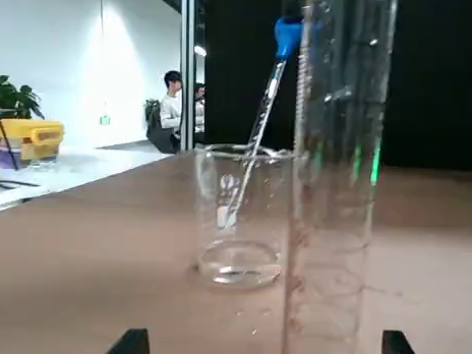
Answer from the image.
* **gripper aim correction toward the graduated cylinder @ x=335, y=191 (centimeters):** right 2, then up 6
